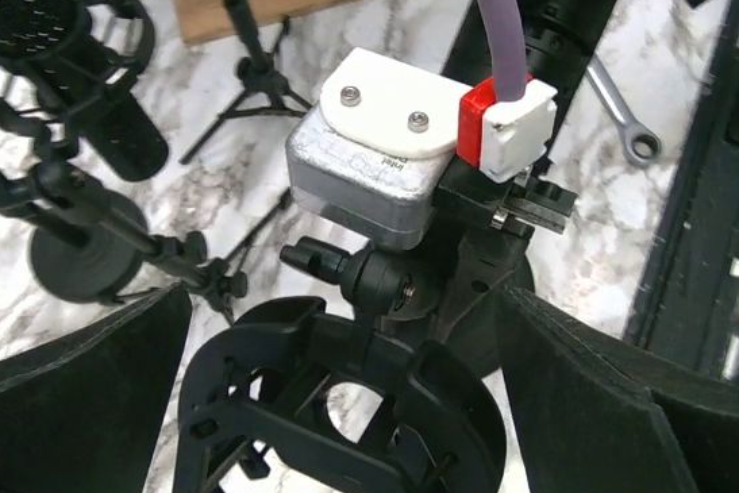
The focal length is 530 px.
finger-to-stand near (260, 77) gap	36 cm
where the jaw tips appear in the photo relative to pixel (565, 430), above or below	Above
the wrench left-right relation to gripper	Right
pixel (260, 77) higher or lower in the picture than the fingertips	Higher
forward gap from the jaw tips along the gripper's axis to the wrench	30 cm
